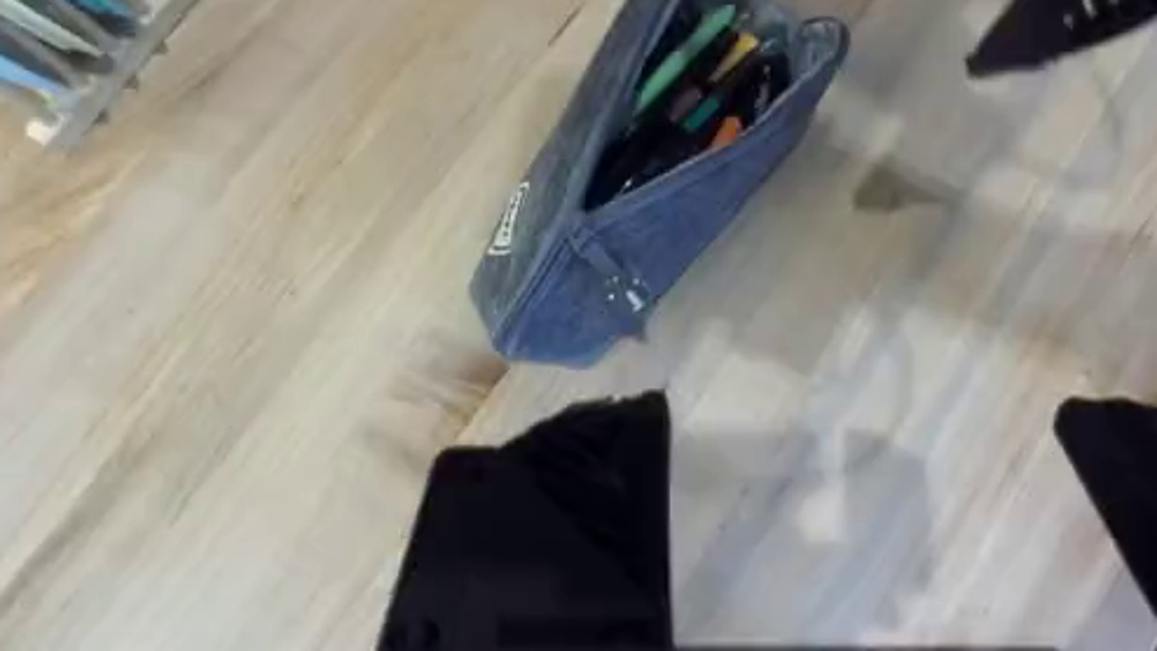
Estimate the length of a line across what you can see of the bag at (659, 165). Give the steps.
Physical span ~ 10.0 cm
Opposite edges: (566, 110), (737, 212)
Apparent span = sqrt((737 - 566)**2 + (212 - 110)**2) = 199 px
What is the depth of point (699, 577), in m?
0.43
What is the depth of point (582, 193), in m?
0.37
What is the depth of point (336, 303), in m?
0.45
